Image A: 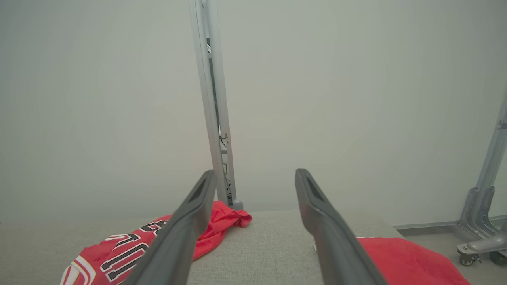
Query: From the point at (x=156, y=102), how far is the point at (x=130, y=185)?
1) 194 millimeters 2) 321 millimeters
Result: 2) 321 millimeters
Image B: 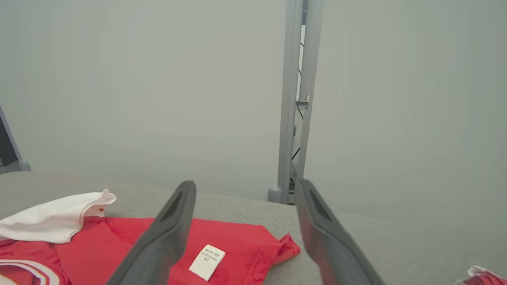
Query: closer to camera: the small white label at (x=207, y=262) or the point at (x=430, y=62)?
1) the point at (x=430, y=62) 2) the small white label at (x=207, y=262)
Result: 2) the small white label at (x=207, y=262)
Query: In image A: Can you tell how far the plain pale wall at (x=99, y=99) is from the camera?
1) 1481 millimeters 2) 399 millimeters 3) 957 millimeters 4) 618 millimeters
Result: 4) 618 millimeters
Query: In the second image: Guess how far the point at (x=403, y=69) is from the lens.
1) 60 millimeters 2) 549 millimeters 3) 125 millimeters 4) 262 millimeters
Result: 2) 549 millimeters
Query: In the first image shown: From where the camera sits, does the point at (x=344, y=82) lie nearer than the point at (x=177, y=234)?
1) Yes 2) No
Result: 2) No
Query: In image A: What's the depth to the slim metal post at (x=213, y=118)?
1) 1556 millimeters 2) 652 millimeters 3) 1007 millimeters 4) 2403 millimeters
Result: 2) 652 millimeters
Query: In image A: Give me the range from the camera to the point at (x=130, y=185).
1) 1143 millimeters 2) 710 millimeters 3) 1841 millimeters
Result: 2) 710 millimeters
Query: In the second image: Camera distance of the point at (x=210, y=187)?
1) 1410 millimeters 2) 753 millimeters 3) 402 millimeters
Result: 2) 753 millimeters
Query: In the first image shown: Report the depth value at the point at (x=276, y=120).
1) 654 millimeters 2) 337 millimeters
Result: 1) 654 millimeters
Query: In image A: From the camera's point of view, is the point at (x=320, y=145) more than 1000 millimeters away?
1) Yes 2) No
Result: 2) No
